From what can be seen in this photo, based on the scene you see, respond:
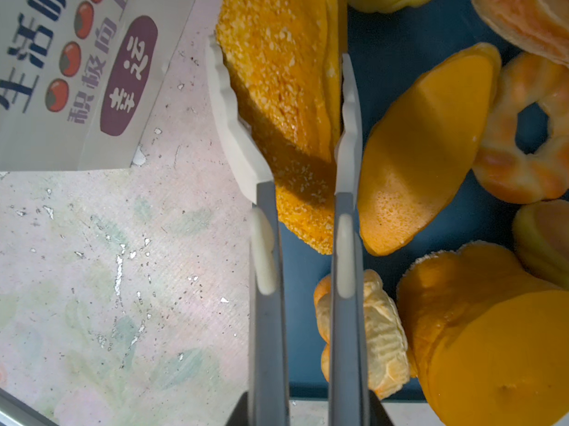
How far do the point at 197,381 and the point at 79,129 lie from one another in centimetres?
21.2

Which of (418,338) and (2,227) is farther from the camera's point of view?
(2,227)

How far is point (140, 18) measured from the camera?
19.0 centimetres

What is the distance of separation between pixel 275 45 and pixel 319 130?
3.3 centimetres

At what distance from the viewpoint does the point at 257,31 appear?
0.397 feet

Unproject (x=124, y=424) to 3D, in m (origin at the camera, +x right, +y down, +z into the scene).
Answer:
(-0.145, 0.182, 0.286)

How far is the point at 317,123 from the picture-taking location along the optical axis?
0.123 metres

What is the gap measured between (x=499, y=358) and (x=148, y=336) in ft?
0.868

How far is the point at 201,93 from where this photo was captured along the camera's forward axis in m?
0.245

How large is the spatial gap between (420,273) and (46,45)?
0.804 ft

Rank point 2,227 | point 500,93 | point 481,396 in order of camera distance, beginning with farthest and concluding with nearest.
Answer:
1. point 2,227
2. point 500,93
3. point 481,396

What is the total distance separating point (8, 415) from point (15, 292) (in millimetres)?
111

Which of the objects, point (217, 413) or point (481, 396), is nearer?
point (481, 396)

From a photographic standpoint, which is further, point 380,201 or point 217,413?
point 217,413

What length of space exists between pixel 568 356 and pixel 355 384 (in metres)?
0.199

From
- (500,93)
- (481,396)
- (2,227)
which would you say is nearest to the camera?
(481,396)

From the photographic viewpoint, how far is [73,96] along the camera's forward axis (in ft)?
0.548

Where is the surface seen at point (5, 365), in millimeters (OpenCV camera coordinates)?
(-238, 123, 277)

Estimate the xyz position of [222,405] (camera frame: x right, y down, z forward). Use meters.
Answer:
(-0.056, 0.166, 0.282)

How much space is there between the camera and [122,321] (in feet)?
0.890

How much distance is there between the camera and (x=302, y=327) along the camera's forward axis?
0.874ft

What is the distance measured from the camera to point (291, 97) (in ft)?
0.402

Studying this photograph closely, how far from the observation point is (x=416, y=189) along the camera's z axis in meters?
0.200
